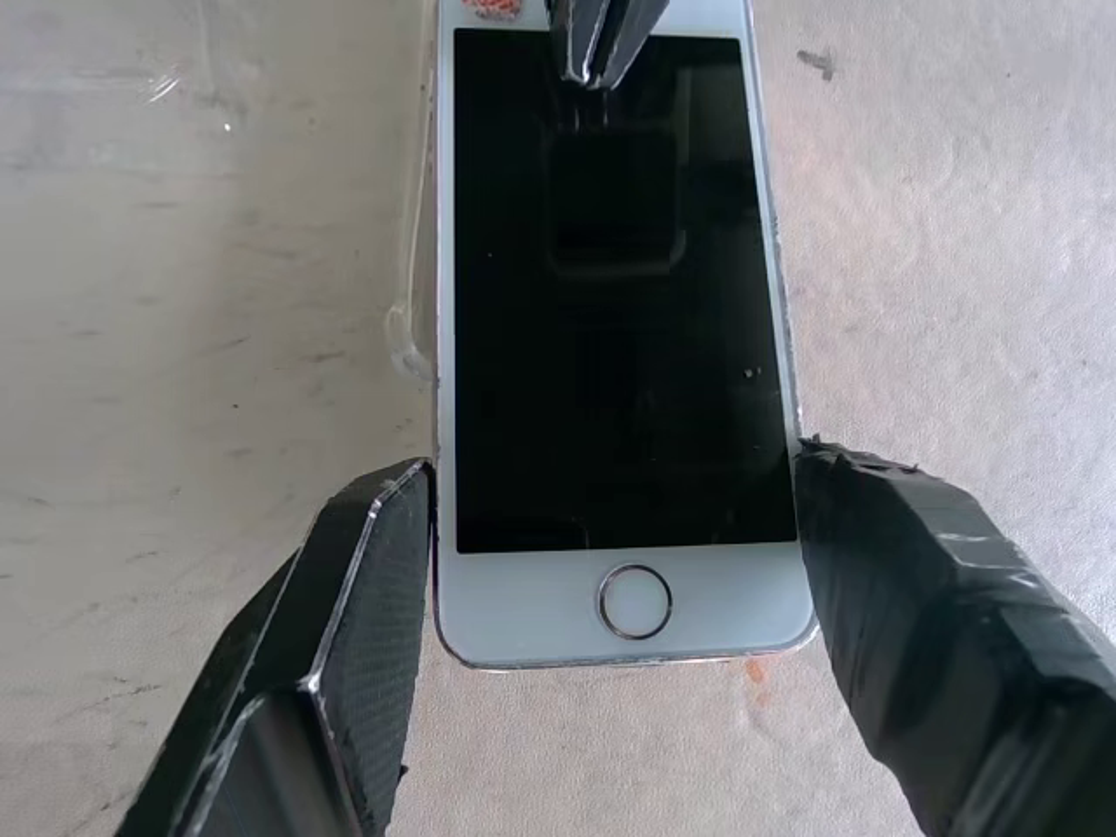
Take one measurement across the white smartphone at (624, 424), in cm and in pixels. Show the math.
Real size ≈ 9.3 cm
Edges: (624, 77), (624, 663)
Size in pixels = 663 - 77 = 586 px
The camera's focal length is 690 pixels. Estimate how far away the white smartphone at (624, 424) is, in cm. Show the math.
Distance = focal length · real size / size in pixels = 690 · 9.3 / 586 = 11.0 cm
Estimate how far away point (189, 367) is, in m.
0.12
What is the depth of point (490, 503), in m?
0.10
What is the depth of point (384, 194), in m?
0.13
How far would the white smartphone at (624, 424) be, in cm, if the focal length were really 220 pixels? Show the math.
Distance = focal length · real size / size in pixels = 220 · 9.3 / 586 = 3.5 cm
